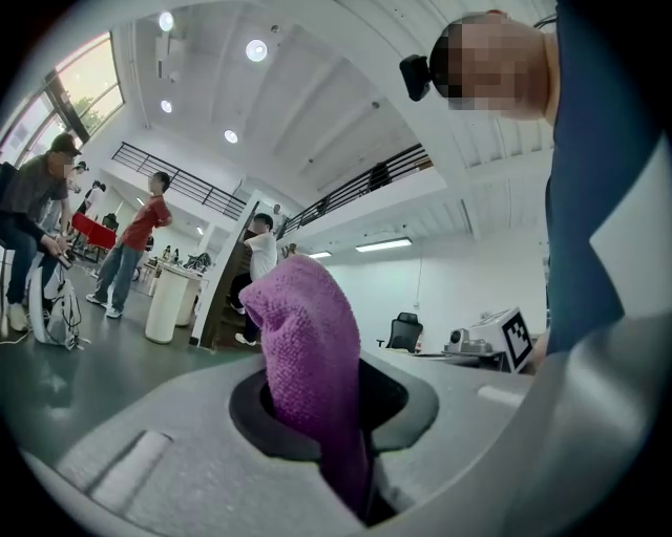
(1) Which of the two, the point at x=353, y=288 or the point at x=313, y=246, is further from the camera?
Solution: point at x=313, y=246
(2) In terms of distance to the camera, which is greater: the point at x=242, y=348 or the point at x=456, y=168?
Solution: point at x=242, y=348
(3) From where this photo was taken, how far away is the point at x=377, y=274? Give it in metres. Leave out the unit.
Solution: 3.37
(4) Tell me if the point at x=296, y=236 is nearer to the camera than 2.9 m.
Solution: nope
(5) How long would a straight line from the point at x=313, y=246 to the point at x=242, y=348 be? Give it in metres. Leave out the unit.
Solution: 3.35
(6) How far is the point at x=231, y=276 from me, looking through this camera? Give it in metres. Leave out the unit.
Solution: 1.66
